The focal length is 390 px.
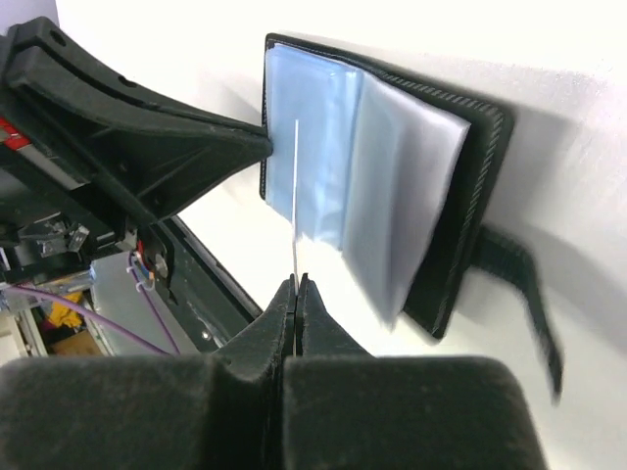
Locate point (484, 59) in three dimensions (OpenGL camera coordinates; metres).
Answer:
(0.062, 0.066, -0.141)

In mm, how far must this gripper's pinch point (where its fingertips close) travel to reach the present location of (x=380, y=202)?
50

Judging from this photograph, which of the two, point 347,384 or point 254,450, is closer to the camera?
point 347,384

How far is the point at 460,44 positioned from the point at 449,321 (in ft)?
0.378

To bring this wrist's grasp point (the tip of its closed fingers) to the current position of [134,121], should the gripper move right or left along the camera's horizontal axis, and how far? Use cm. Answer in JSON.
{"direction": "left", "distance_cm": 7.9}

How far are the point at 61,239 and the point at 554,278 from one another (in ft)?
1.457

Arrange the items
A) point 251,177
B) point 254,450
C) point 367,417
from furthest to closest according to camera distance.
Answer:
point 251,177
point 254,450
point 367,417

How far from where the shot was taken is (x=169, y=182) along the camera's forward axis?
21.5cm

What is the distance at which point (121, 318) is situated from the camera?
0.737 meters

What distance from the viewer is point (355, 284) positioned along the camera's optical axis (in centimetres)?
22.7

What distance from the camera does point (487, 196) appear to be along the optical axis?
0.469 ft

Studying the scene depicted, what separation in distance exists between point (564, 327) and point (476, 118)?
87 millimetres

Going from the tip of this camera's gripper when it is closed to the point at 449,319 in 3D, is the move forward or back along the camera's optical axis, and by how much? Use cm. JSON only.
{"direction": "forward", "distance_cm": 2.3}

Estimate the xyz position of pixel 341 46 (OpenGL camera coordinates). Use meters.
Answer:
(0.012, 0.093, -0.187)

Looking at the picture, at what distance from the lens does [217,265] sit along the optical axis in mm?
366

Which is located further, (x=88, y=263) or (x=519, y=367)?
(x=88, y=263)

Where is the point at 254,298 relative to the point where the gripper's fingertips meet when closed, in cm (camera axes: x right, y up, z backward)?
(-4.6, -3.2, -17.5)

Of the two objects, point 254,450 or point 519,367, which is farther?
point 519,367

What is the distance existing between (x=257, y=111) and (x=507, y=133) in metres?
0.162

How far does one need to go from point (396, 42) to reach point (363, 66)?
0.054 ft

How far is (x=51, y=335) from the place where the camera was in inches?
90.14

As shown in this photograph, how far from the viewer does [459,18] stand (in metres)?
0.143

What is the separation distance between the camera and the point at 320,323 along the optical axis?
98mm

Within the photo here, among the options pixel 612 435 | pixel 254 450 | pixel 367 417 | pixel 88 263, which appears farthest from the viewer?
pixel 88 263

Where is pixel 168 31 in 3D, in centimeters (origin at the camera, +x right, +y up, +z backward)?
(-11.8, 16.5, -30.5)

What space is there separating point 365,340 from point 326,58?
15.9cm

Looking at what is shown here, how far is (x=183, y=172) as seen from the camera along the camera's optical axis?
8.39 inches
